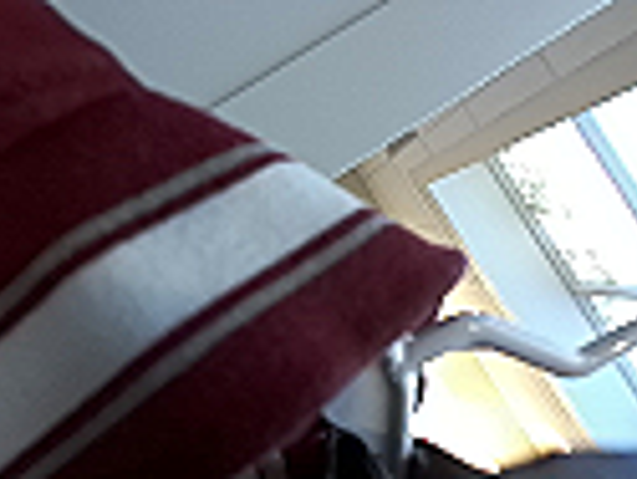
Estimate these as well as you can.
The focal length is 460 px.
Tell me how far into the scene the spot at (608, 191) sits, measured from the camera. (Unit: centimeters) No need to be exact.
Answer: 197 cm
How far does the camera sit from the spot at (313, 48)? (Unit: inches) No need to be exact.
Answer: 14 in
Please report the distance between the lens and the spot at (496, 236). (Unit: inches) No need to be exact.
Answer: 93 in
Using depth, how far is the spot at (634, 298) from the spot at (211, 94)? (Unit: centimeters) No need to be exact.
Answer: 241 cm
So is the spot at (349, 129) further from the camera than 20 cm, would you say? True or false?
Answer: true
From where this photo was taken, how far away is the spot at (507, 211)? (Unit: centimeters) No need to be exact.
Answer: 237 cm
